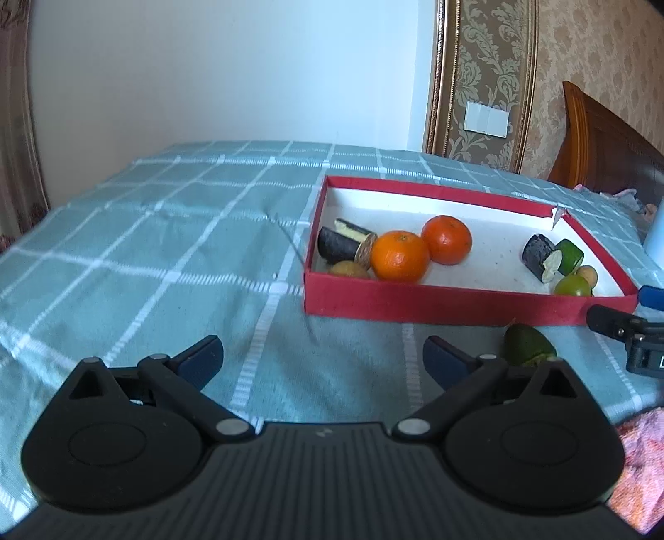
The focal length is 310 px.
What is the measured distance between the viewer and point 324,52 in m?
0.687

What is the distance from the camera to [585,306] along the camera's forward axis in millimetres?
170

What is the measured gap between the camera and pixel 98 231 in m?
0.271

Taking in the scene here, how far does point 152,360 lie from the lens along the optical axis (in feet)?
0.285

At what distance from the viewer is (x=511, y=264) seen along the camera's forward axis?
10.13 inches

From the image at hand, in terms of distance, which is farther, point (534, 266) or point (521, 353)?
point (534, 266)

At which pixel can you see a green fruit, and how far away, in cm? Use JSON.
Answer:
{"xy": [527, 345], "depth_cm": 14.4}

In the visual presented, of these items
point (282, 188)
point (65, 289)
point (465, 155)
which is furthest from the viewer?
point (465, 155)

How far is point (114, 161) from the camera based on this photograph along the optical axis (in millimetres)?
729

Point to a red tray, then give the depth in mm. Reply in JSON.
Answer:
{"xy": [436, 303], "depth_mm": 177}

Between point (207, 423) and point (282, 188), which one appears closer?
point (207, 423)

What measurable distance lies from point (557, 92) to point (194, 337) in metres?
1.321

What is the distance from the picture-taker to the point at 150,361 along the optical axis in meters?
0.086

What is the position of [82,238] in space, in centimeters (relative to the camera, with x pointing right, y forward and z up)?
(-26.1, 26.0, 2.7)

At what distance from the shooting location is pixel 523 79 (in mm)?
703

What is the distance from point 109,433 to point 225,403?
95 mm

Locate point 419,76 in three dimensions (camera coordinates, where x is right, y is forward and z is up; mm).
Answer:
(270, 726, 524)

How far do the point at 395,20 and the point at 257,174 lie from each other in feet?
2.171

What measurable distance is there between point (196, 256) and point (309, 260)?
110 millimetres
